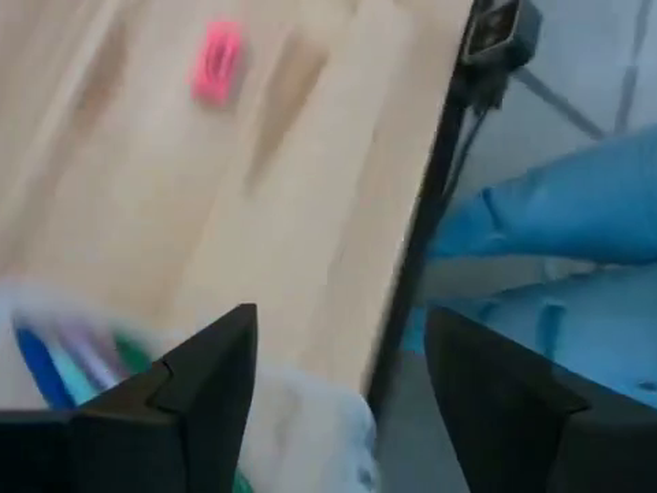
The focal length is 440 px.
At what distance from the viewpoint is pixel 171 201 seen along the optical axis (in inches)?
9.58

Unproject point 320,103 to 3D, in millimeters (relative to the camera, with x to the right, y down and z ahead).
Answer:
(-5, -95, 296)

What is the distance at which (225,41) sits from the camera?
262 millimetres

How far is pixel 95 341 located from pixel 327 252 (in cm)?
14.5

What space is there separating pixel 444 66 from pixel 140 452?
36.6cm

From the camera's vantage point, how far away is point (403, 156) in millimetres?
326

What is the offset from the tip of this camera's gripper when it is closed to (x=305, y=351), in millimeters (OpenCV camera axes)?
(-19, 45, 167)

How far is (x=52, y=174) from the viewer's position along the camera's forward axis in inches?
8.47

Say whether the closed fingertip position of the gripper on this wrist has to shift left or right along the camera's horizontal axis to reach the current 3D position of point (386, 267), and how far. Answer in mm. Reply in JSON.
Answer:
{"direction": "right", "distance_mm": 35}

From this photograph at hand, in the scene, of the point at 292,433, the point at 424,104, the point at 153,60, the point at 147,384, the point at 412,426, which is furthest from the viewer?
the point at 424,104

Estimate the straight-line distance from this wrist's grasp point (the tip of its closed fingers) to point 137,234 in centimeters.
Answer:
16.6

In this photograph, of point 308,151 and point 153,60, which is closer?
point 153,60

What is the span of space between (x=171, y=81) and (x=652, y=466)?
263 millimetres

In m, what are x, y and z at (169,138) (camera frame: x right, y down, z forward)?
(-0.090, -0.060, 0.245)

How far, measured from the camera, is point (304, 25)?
0.294 meters

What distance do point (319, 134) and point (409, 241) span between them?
10.0 cm

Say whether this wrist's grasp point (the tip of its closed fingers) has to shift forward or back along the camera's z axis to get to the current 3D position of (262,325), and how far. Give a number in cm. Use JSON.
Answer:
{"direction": "forward", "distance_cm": 15.4}

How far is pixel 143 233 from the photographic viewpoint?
23.5 centimetres

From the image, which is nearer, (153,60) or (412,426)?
(153,60)

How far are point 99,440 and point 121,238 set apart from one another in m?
0.213

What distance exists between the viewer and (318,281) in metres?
0.285

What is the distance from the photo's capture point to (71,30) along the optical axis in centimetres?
22.5

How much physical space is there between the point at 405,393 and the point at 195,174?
0.666 ft

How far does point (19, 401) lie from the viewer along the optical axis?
0.201m

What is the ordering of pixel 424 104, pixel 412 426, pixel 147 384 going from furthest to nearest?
pixel 424 104 > pixel 412 426 > pixel 147 384

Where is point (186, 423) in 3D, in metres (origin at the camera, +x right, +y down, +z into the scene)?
(-0.019, 0.024, 0.058)
